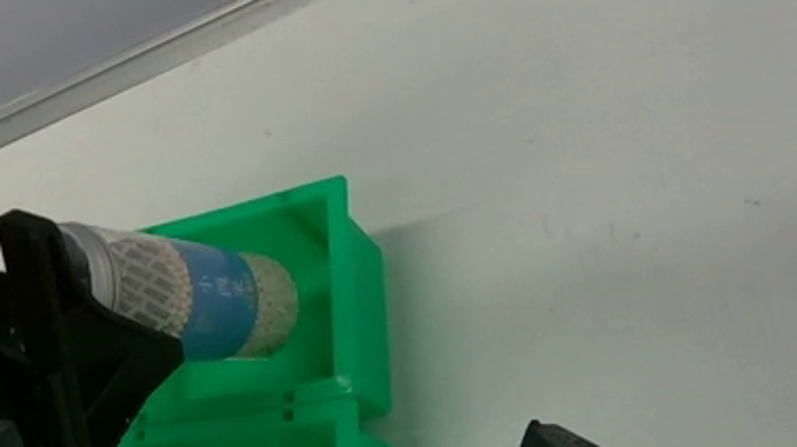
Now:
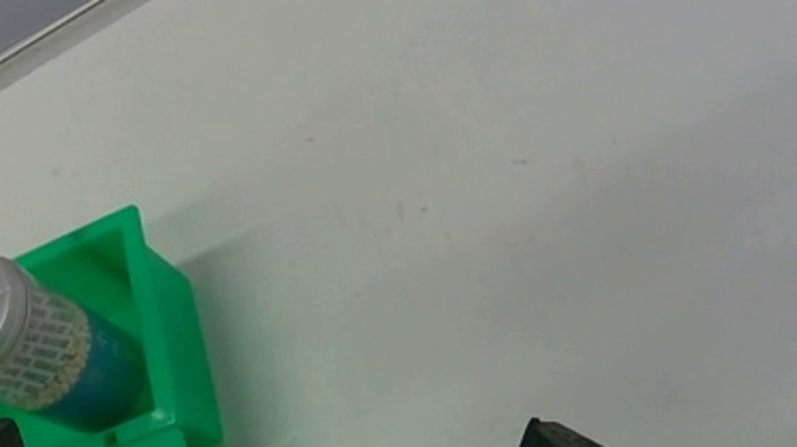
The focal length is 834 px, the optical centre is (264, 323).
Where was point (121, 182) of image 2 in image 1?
[333, 151]
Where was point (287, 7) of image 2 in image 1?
out of view
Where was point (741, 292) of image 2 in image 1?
out of view
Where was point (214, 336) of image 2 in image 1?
[397, 311]
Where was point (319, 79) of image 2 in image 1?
[546, 69]
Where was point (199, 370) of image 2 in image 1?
[379, 342]
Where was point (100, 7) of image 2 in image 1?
out of view
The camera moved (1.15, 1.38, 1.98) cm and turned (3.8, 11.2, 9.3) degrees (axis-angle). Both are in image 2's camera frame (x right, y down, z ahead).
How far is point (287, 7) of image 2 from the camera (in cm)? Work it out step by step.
Same point in image 1: out of view, so can't triangulate
Depth ≈ 52.6 cm
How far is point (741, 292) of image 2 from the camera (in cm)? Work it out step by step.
Same point in image 1: out of view, so can't triangulate
Depth ≈ 37.8 cm
